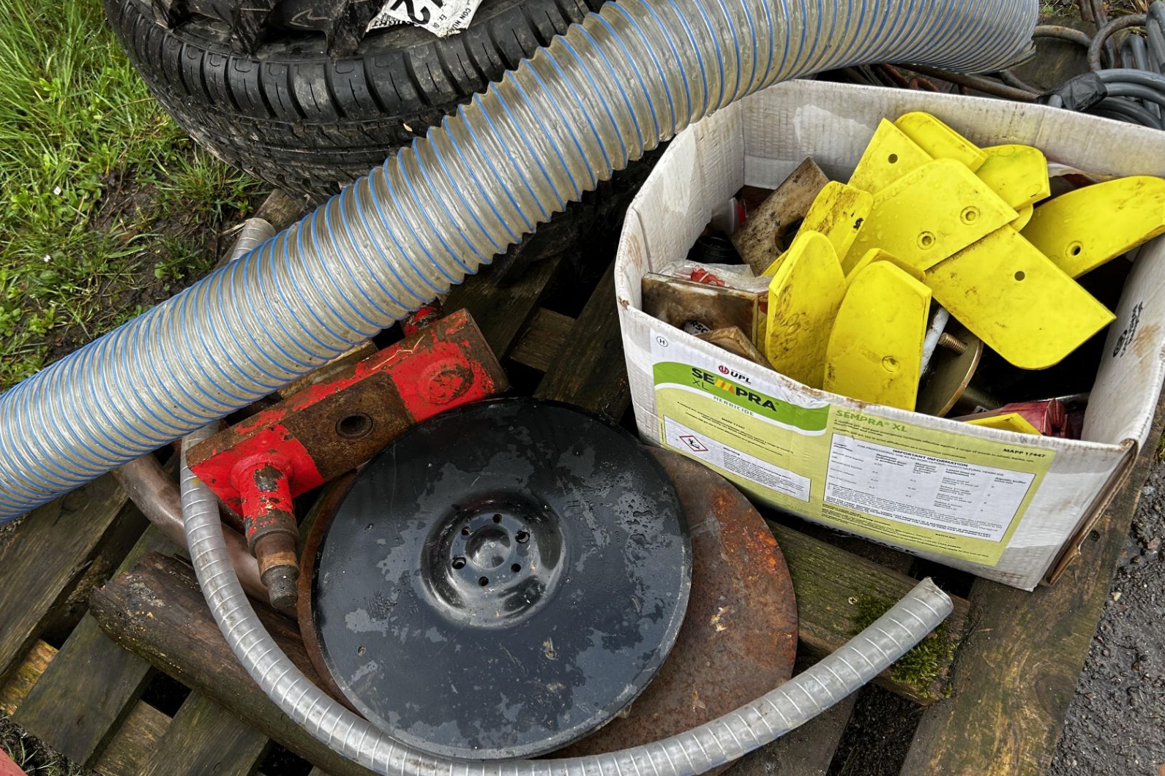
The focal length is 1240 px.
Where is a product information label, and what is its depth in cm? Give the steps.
Location: (843, 458)
Edges: (658, 394), (1020, 518)
Size in pixels = sqrt((1020 - 658)**2 + (518 - 394)**2) = 383 px
True size ~ 35.5 cm
Depth = focal length * true size / size in pixels = 1240 * 35.5 / 383 = 114.9 cm
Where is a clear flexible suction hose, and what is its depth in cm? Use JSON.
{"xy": [484, 191], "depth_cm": 117.5}
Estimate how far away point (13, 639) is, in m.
1.481
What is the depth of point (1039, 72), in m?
1.572
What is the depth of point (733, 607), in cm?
126.3
